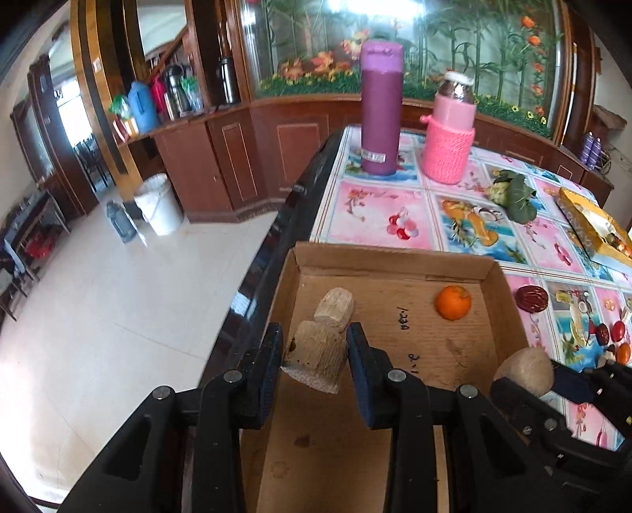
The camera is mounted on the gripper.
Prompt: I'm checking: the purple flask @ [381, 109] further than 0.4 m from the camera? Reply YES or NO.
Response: NO

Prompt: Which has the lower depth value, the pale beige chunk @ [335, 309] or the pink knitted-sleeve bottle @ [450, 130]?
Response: The pale beige chunk

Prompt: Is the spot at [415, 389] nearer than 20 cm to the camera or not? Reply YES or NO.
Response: YES

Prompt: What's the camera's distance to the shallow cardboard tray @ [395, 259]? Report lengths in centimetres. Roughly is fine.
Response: Approx. 21 cm

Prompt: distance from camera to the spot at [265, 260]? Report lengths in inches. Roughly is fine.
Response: Approx. 10 in

